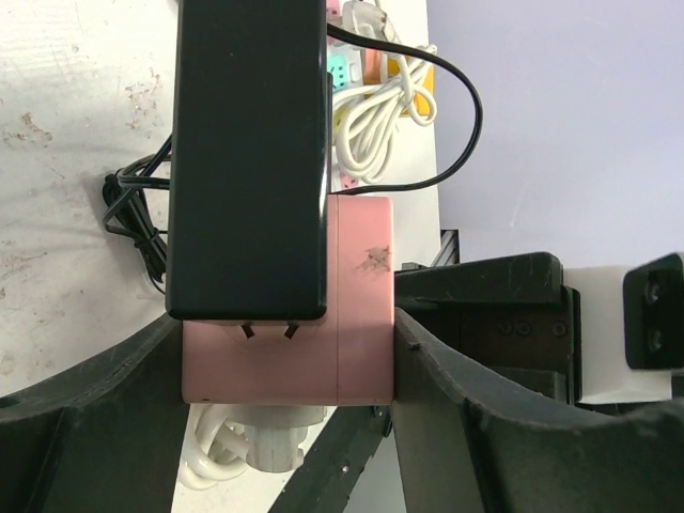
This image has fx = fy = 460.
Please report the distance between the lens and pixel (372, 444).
Approx. 59.8 cm.
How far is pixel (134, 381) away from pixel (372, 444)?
Approx. 55.8 cm.
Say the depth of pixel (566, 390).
Approx. 19.4 cm.
